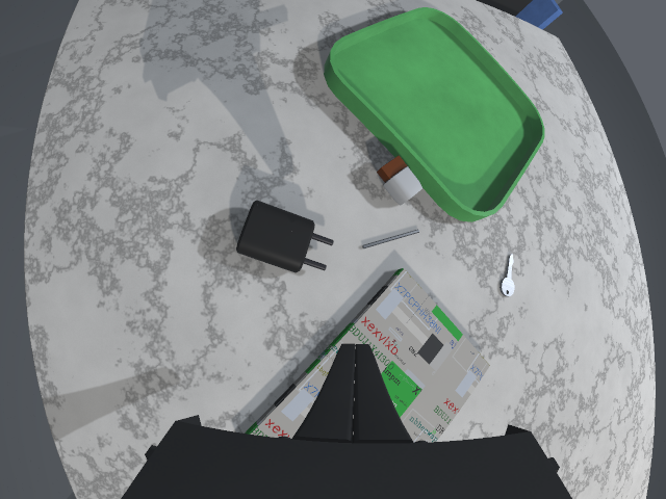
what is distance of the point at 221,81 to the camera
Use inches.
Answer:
Approximately 9.9 in.
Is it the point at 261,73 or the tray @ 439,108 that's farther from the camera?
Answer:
Farther: the tray @ 439,108
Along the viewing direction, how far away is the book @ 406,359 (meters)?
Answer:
I'd say 0.240 m.
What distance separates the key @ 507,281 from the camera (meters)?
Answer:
0.291 m from the camera.
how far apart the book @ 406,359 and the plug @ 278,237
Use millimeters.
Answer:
Just about 130 mm.
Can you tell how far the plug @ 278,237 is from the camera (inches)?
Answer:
Its depth is about 8.6 in.
